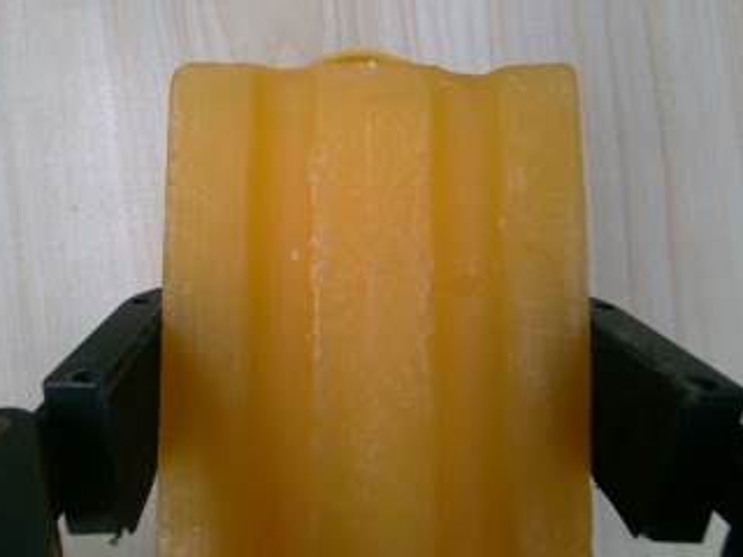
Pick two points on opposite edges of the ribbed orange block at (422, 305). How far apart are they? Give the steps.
True span ≈ 6.5 cm
Edges: (163, 305), (586, 305)
Span in pixels = 586 − 163 = 423 px
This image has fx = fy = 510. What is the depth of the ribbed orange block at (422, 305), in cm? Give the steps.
Depth = focal length × true span / span in pixels = 510 × 6.5 / 423 = 7.8 cm
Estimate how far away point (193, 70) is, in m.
0.082
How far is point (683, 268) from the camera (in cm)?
16.7
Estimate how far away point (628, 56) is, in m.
0.168
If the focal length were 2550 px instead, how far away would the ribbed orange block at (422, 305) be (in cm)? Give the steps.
Depth = focal length × true span / span in pixels = 2550 × 6.5 / 423 = 39.2 cm
